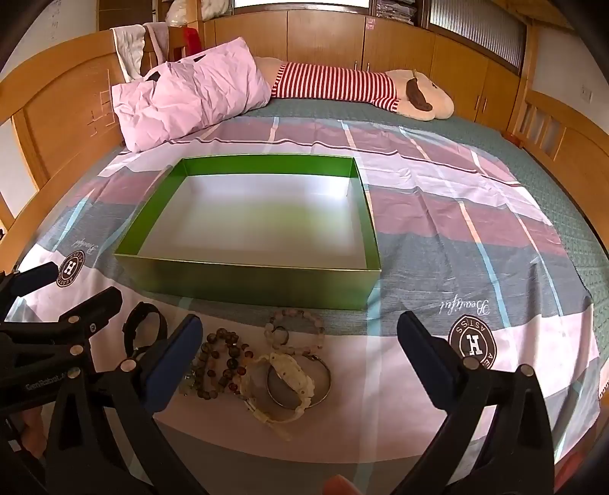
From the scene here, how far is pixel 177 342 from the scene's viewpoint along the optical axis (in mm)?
80

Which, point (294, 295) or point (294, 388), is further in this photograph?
point (294, 295)

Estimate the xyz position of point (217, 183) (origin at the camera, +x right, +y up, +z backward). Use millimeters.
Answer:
(-139, 108, -362)

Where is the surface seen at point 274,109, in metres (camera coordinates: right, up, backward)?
(-0.096, 0.500, -0.739)

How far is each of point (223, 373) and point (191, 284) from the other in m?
0.097

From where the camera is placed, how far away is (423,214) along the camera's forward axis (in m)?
0.350

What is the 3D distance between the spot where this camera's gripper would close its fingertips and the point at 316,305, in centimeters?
11.3

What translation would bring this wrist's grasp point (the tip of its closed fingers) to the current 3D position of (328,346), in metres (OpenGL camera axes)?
(0.026, -0.061, -0.088)

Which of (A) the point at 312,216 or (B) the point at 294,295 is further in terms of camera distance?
(A) the point at 312,216

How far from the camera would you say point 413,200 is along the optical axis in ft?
1.228

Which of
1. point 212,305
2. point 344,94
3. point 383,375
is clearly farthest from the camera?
point 344,94

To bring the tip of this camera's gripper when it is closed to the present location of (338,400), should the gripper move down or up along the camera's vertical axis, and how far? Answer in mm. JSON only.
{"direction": "down", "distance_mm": 103}

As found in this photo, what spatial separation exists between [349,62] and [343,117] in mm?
571

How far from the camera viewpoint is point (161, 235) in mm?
294

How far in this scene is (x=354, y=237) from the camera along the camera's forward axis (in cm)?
30.6

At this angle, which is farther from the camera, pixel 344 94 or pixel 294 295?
pixel 344 94

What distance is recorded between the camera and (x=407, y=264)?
284 mm

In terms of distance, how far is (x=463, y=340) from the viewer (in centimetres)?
21.0

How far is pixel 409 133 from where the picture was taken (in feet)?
2.011

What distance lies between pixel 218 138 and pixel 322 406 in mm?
619

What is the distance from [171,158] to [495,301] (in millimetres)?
711

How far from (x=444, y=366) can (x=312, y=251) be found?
0.239 metres

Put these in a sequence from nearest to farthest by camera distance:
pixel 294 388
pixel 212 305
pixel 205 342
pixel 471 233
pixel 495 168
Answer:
pixel 294 388, pixel 205 342, pixel 212 305, pixel 471 233, pixel 495 168

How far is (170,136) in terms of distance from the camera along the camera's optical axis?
0.549 metres

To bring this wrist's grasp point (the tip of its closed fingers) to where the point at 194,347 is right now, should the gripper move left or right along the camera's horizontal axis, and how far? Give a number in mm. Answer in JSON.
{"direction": "left", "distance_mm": 49}

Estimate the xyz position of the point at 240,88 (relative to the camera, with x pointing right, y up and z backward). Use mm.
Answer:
(-200, 532, -631)

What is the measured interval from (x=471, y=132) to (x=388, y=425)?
119.2cm
